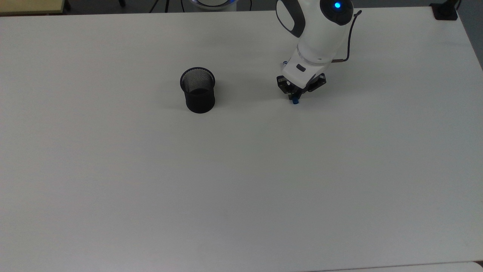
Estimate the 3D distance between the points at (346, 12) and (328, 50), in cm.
8.3
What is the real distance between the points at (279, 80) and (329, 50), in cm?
20.6
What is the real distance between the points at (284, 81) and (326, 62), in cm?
15.1
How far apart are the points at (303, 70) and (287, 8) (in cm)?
13.7
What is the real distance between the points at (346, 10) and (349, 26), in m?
0.03
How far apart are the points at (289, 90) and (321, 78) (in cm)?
9.0
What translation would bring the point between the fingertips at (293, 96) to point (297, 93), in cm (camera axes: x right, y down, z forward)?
0.8, -0.6, -0.9
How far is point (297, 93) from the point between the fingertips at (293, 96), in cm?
1.5
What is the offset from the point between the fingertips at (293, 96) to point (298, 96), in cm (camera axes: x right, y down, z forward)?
1.2, 0.4, -1.4
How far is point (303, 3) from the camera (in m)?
0.67
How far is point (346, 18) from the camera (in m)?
0.64
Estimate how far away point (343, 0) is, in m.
0.64
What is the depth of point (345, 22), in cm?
63.9
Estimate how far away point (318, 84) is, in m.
0.90
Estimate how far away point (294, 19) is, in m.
0.69
